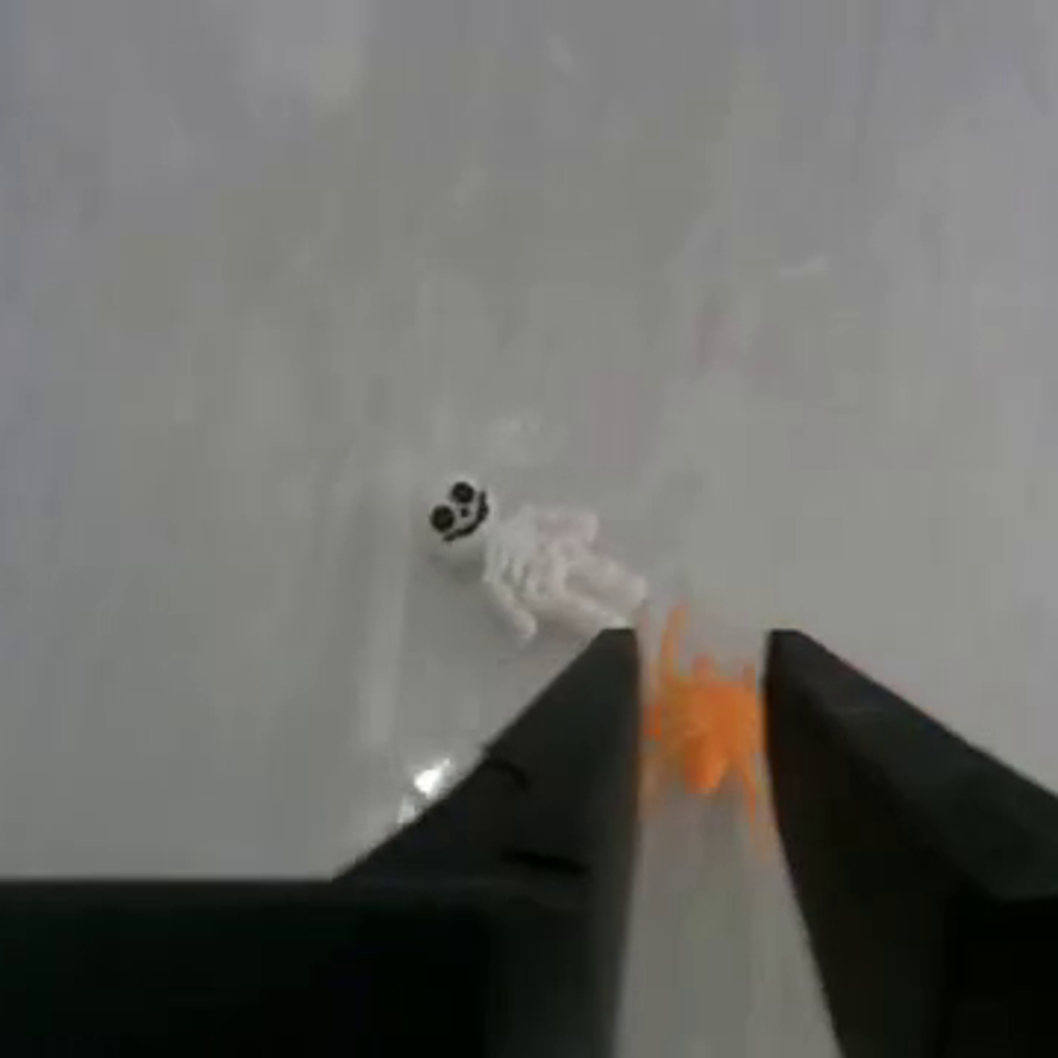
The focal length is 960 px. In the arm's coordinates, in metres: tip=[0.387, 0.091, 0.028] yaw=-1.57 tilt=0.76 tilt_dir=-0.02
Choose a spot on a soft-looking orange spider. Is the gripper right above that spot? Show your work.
Soft-looking orange spider: at (706, 706)
Where the gripper would land: (696, 741)
Offset right in the picture ≈ 0.002 m
Offset up in the picture ≈ 0.005 m
Picture right, in the arm's axes = (cos(yaw), sin(yaw)) = (cos(-1.57), sin(-1.57)) = (0.001, -1.000)
Picture up, in the arm's axes = (-sin(yaw), cos(yaw)) = (1.000, 0.001)
Move = offset right × picture right + offset up × picture up = 0.002 × (0.001, -1.000) + 0.005 × (1.000, 0.001) = (0.005, -0.002) m
Goal = tip + move = (0.387, 0.091) + (0.005, -0.002) = (0.392, 0.089) m
Distance to move = √(0.005² + (-0.002)²) = 0.005 m
Lined up (within 0.02 m)? 0.005 < 0.02, so yes
